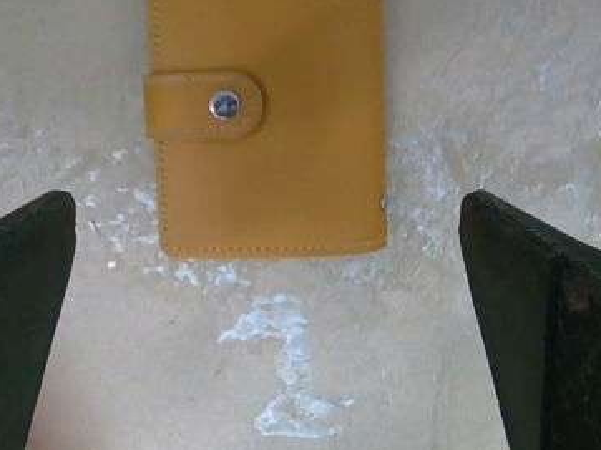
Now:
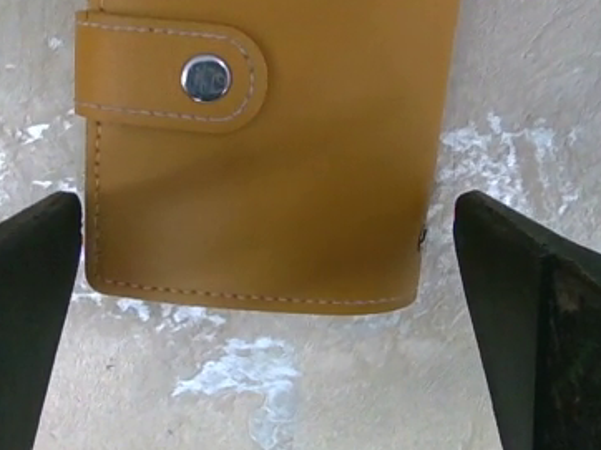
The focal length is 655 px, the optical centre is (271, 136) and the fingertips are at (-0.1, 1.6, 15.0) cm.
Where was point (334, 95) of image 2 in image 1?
[307, 108]
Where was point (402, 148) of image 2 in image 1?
[358, 139]
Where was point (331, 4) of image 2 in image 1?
[298, 51]
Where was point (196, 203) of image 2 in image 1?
[225, 187]
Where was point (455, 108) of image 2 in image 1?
[394, 119]
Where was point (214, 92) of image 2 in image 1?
[231, 112]
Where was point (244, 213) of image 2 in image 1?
[256, 191]
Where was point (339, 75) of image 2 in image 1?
[308, 95]
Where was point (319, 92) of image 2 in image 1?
[297, 107]
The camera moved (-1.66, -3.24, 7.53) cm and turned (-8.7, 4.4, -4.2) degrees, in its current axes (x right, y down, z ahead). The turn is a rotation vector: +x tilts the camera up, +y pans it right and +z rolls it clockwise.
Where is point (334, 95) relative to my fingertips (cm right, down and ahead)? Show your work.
Match in image 1: (307, 108)
Lens distortion: small
Without the rotation = (307, 108) rotated by (8.7, -4.4, 4.2) degrees = (262, 8)
Disparity in y = 8 - 95 = -87 px
Pixels from centre = 8 - 136 = -128 px
Depth = (focal length * move down - pixels from centre * move ahead) / disparity = (655 * (-3.24) - (-128) * 7.53) / (-87) = (-2122.2 - (-963.84)) / (-87) = -1158.36 / (-87) = 13.3 cm
Right of the camera = (x - centre x) * depth / focal length = (334 - 271) * 13.3 / 655 = 1.3 cm
Down from the camera = (y - centre y) * depth / focal length = (95 - 136) * 13.3 / 655 = -0.8 cm
From the fingertips = (right, down, depth) - fingertips = (1.3, -0.8, 13.3) - (-0.1, 1.6, 15.0) = (1.4, -2.4, -1.7) cm
Between the fingers? no
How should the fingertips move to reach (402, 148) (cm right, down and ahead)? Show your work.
Match in image 1: (358, 139)
Lens distortion: small
Without the rotation = (358, 139) rotated by (8.7, -4.4, 4.2) degrees = (311, 44)
Disparity in y = 44 - 148 = -104 px
Pixels from centre = 44 - 136 = -92 px
Depth = (focal length * move down - pixels from centre * move ahead) / disparity = (655 * (-3.24) - (-92) * 7.53) / (-104) = (-2122.2 - (-692.76)) / (-104) = -1429.44 / (-104) = 13.7 cm
Right of the camera = (x - centre x) * depth / focal length = (402 - 271) * 13.7 / 655 = 2.7 cm
Down from the camera = (y - centre y) * depth / focal length = (148 - 136) * 13.7 / 655 = 0.3 cm
From the fingertips = (right, down, depth) - fingertips = (2.7, 0.3, 13.7) - (-0.1, 1.6, 15.0) = (2.8, -1.3, -1.3) cm
Between the fingers? maybe
